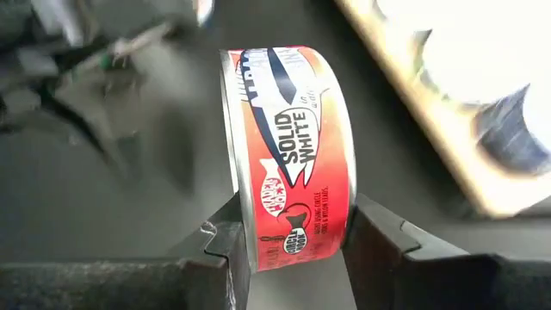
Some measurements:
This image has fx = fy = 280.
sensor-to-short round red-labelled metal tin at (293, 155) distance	2.9 inches
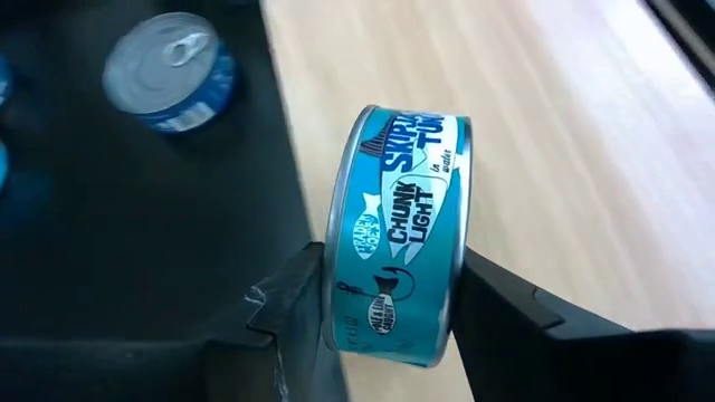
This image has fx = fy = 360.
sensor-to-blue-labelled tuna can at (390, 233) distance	3.4 inches
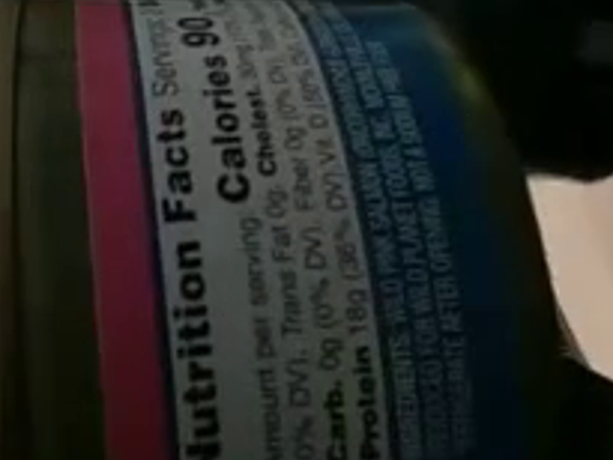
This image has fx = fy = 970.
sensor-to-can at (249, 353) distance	2.9 inches
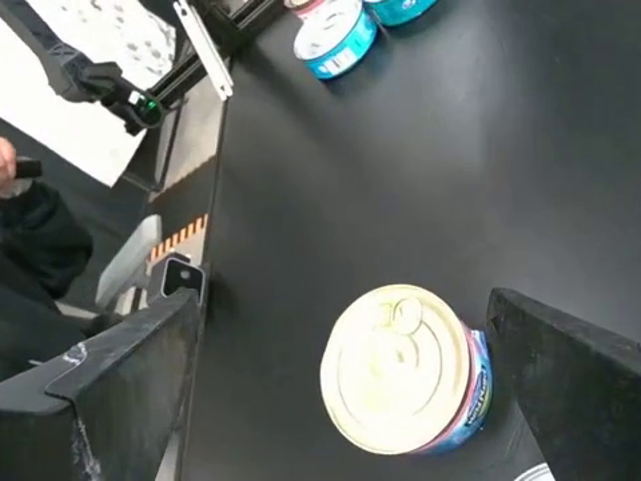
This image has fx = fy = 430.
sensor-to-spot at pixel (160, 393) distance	3.4 inches
